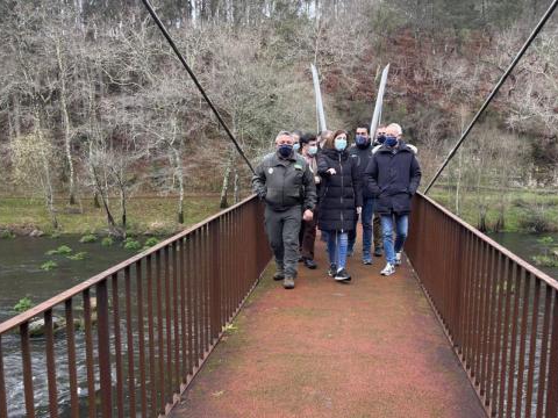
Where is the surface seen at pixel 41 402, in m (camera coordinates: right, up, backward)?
(-4.05, -3.31, -9.99)

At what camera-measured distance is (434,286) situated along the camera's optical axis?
5.16 meters

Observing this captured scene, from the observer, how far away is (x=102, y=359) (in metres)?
2.53

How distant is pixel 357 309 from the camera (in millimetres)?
5197

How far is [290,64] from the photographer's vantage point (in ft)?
105

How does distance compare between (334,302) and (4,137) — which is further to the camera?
(4,137)

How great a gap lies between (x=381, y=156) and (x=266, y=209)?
1.41 metres

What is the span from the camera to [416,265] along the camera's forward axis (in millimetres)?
6526

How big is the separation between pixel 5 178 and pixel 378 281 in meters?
28.7

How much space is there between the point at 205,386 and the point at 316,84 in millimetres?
8226

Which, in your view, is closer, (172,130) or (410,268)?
(410,268)

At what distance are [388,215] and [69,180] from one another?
98.5 ft

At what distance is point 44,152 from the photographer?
28.3 meters

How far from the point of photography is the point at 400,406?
326cm

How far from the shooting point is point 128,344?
2.84 meters

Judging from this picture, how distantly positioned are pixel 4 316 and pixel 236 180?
14.2 metres

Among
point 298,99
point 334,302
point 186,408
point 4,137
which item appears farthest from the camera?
point 4,137

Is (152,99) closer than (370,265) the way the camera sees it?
No

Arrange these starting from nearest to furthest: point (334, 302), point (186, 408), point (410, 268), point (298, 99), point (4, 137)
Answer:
point (186, 408)
point (334, 302)
point (410, 268)
point (298, 99)
point (4, 137)

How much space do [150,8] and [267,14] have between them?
3620cm

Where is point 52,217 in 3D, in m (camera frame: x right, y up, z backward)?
(-10.69, -0.41, -27.67)

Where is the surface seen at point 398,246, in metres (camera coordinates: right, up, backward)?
(1.41, -0.45, -6.69)

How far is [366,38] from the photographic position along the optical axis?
4184 cm
